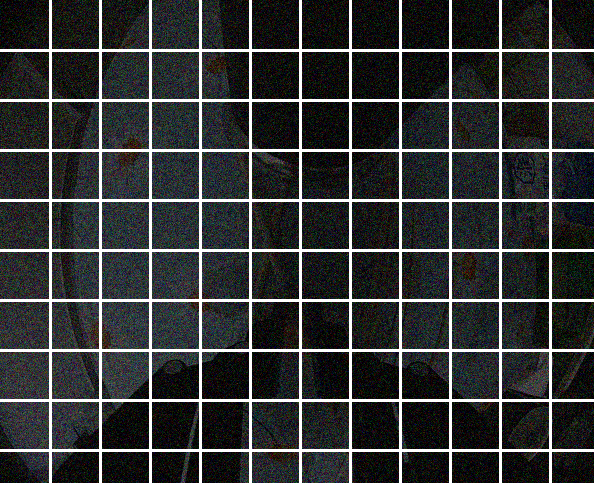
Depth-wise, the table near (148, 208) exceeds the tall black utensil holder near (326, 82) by 61 mm.
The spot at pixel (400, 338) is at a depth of 139 mm.
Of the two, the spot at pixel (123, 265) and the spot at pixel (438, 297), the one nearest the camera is the spot at pixel (123, 265).
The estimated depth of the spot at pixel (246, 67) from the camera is 64 mm.
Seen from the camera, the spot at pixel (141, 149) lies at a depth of 121 mm.
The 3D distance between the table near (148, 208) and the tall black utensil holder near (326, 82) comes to 123 mm.
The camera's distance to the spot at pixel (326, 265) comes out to 135 mm.
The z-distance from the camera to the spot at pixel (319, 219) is 136 mm.
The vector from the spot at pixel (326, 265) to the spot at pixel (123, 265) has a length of 130 mm.
